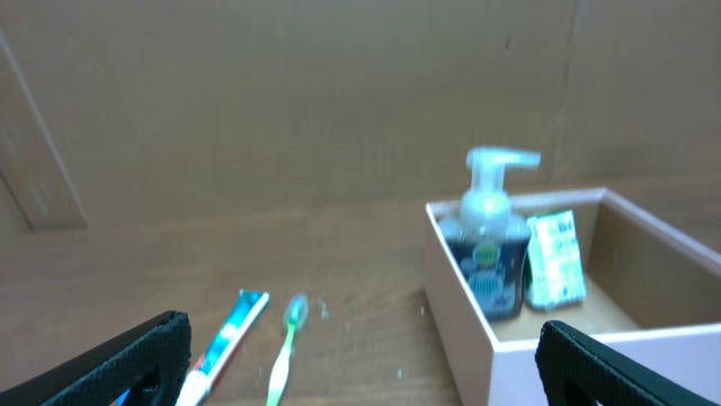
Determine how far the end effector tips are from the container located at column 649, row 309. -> Distance from the fingertips to the container located at column 649, row 309: 34.5 cm.
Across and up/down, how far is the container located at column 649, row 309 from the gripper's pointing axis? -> It's 25.4 cm to the right and 15.2 cm down.
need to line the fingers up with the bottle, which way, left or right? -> The bottle is positioned to the gripper's right.
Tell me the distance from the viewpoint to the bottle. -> The camera's distance to the bottle comes out to 31.8 cm.
